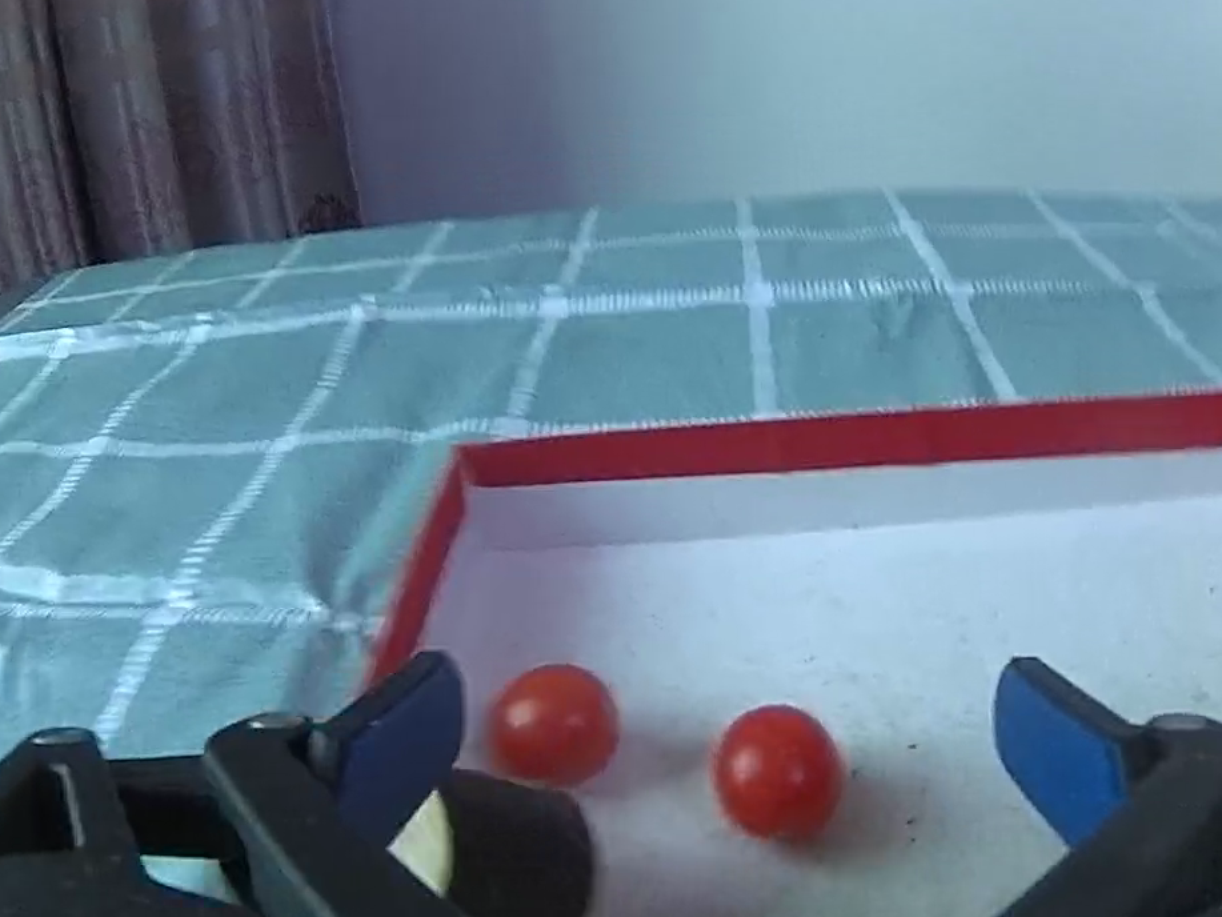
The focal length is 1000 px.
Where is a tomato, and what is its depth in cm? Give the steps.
Pixel: (776, 761)
Opposite edges: (712, 772), (844, 772)
Size in pixels = 844 − 712 = 132 px
Physical size ≈ 2.6 cm
Depth = focal length × physical size / size in pixels = 1000 × 2.6 / 132 = 19.7 cm
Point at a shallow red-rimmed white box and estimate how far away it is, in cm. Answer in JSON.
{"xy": [850, 569], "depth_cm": 26.8}
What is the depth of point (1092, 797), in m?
0.10
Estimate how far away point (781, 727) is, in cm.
18.9
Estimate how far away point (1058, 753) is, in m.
0.11
